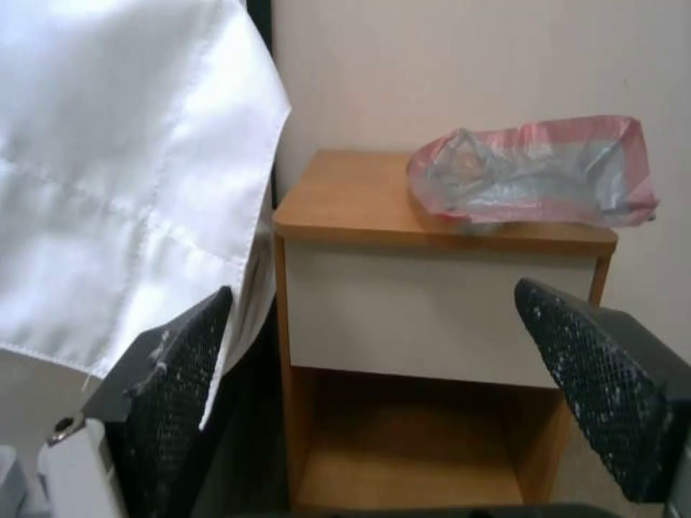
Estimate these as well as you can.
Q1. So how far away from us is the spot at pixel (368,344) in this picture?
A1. ~47.4 cm

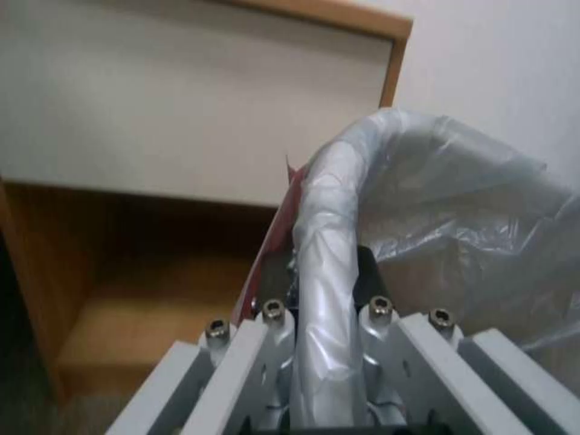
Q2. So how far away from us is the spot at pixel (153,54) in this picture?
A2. ~26.1 cm

